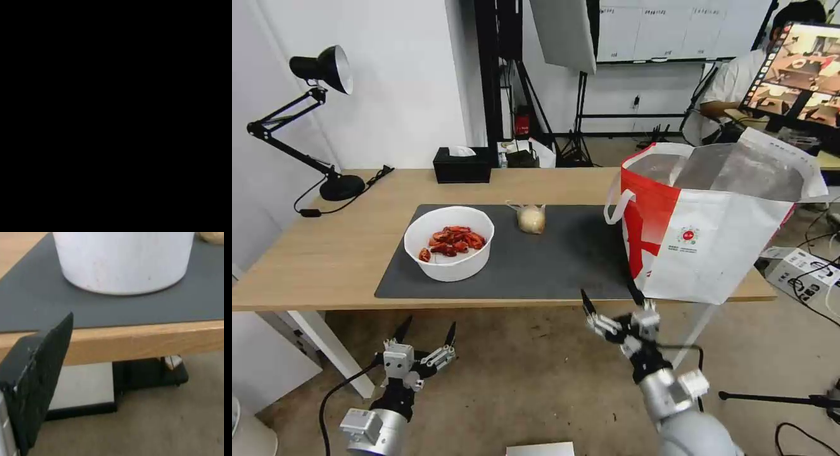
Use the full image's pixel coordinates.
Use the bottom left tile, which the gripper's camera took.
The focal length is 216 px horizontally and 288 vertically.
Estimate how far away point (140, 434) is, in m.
1.074
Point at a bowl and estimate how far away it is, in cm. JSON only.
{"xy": [123, 233], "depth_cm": 23.9}
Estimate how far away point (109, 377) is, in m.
1.110
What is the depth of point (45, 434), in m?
1.082
